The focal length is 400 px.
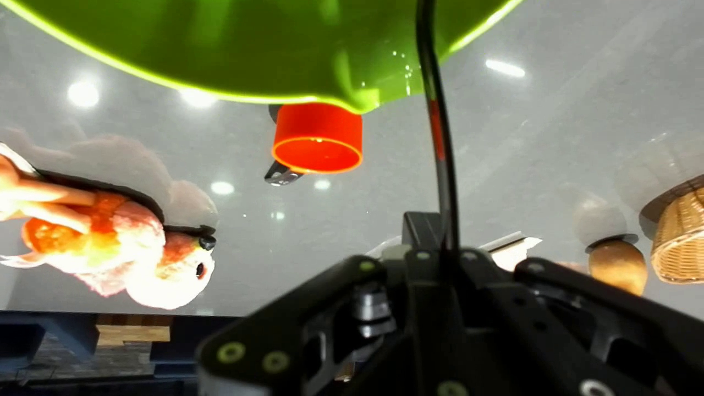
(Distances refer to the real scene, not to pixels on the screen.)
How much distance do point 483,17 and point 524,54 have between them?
0.140m

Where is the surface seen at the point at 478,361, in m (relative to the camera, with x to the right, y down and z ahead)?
(0.026, 0.033, 0.083)

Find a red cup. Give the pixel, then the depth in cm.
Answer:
[319, 137], 25.0 cm

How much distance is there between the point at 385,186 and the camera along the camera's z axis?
391 millimetres

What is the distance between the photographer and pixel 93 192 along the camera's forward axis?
35.5 cm

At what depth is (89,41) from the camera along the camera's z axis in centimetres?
13.8

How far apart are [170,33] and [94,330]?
2610 millimetres

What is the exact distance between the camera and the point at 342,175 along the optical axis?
0.370 metres

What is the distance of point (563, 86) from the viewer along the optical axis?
0.292 m

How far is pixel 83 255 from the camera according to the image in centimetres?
33.3

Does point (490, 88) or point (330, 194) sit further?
point (330, 194)

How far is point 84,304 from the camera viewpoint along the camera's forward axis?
0.632 meters

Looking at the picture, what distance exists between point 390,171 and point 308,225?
12.7cm

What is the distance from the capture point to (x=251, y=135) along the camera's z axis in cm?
31.1

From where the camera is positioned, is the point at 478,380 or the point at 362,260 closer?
the point at 478,380

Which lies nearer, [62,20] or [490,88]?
[62,20]

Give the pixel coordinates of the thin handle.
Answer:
(436, 120)

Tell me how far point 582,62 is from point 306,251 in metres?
0.356

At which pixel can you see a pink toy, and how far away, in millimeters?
[131, 241], 353 millimeters

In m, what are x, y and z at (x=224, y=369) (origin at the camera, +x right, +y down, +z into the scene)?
(-0.026, 0.034, 0.081)
